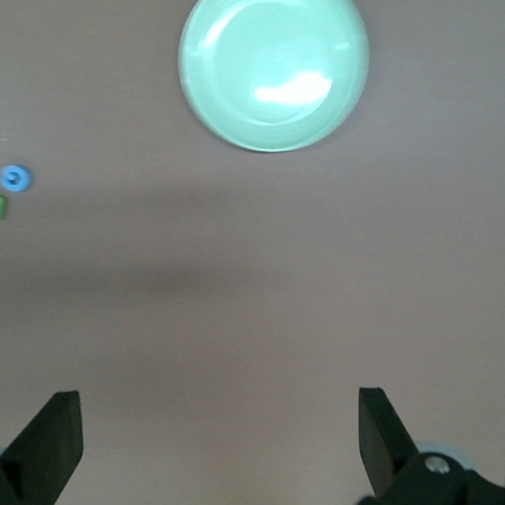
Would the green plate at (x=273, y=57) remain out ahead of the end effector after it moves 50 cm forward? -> no
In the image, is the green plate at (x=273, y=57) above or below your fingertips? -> above
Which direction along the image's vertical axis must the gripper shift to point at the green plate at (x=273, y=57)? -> up
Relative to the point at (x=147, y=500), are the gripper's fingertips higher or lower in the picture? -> higher
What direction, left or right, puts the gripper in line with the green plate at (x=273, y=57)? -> right
